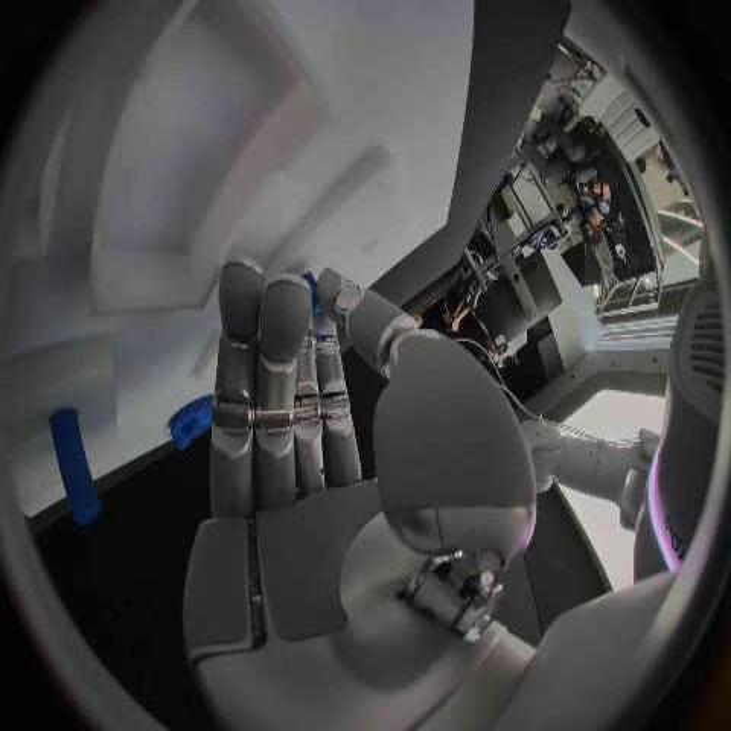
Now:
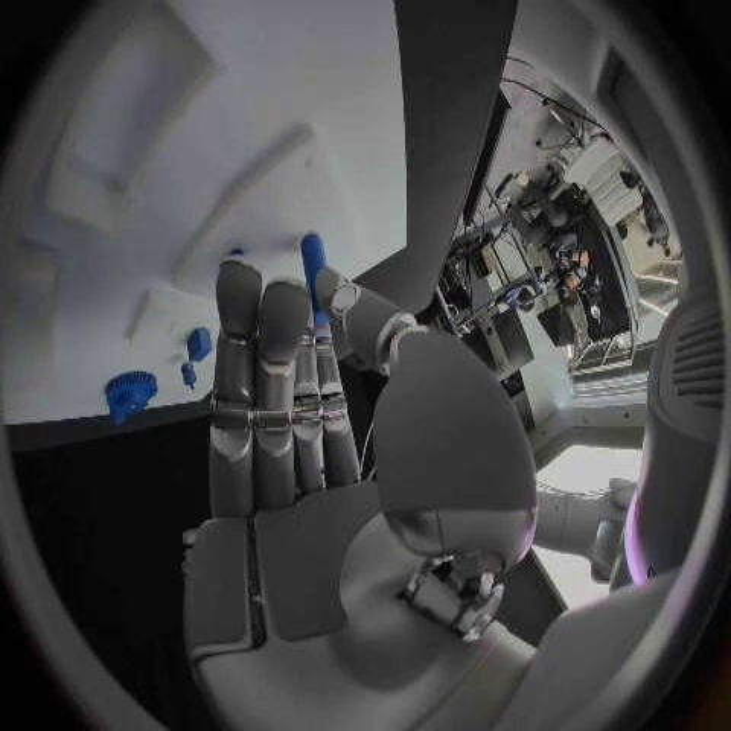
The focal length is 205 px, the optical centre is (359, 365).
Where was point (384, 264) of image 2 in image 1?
[425, 241]
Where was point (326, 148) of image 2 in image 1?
[394, 159]
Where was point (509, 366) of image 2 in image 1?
[537, 312]
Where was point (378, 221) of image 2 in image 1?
[427, 210]
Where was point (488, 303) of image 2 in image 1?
[513, 249]
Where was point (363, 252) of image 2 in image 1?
[410, 237]
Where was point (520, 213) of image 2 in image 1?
[535, 149]
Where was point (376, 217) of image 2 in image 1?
[426, 206]
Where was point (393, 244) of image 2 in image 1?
[436, 224]
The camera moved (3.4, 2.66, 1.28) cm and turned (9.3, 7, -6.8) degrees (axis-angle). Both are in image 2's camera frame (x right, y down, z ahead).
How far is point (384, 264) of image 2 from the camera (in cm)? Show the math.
In image 1: (425, 241)
Lens distortion: too large to triangulate
Estimated depth ≈ 24.9 cm
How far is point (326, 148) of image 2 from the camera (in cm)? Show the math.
In image 1: (394, 159)
Lens distortion: too large to triangulate
Estimated depth ≈ 8.7 cm
